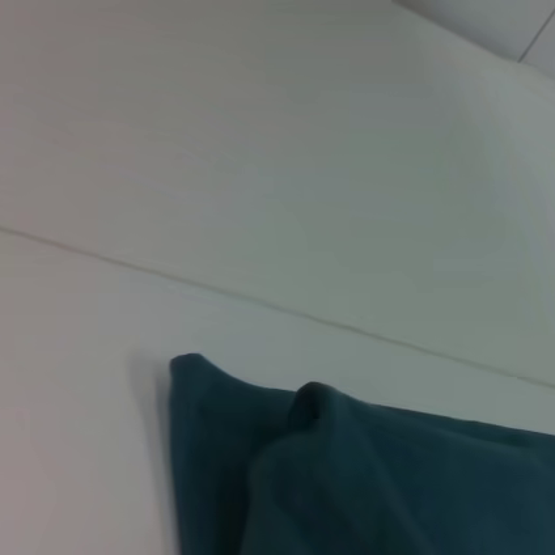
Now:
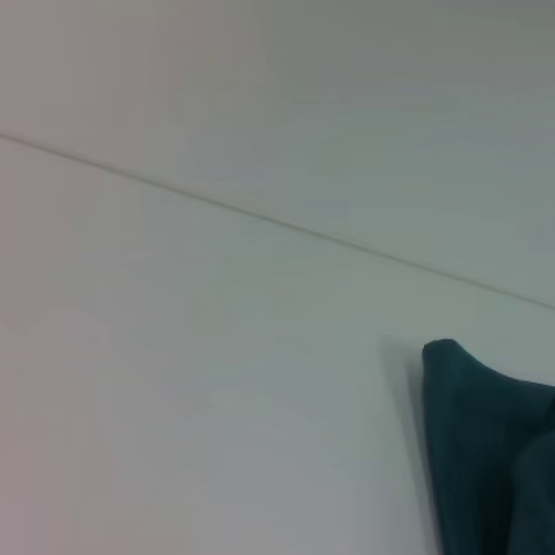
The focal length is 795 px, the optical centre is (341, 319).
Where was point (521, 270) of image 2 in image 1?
[275, 280]
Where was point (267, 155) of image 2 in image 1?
[15, 163]
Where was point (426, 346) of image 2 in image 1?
[173, 360]
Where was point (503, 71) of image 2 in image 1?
[270, 81]
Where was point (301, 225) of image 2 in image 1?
[49, 238]
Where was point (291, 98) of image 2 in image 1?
[44, 103]
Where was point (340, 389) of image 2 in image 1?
[83, 406]
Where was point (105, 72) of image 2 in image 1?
out of view
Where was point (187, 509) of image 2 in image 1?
out of view
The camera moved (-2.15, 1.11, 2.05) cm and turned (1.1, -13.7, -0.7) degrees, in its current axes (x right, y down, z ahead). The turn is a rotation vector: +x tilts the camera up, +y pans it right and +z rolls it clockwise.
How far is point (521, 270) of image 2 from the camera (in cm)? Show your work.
Same point in image 1: (275, 280)
Lens distortion: small
Corrected for the turn = (275, 280) rotated by (-1.1, 13.7, 0.7) degrees = (467, 295)
Shift in x = 467 − 521 = -54 px
Pixels from centre = 467 − 341 = 126 px
Depth = (focal length × move right − pixels from centre × move ahead) / shift = (795 × (-2.15) − 126 × 2.05) / (-54) = (-1709.25 − 258.3) / (-54) = -1967.55 / (-54) = 36.4 cm
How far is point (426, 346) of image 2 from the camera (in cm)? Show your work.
Same point in image 1: (173, 360)
Lens distortion: small
Corrected for the turn = (173, 360) rotated by (-1.1, 13.7, 0.7) degrees = (365, 373)
Shift in x = 365 − 426 = -61 px
Pixels from centre = 365 − 341 = 24 px
Depth = (focal length × move right − pixels from centre × move ahead) / shift = (795 × (-2.15) − 24 × 2.05) / (-61) = (-1709.25 − 49.2) / (-61) = -1758.45 / (-61) = 28.8 cm
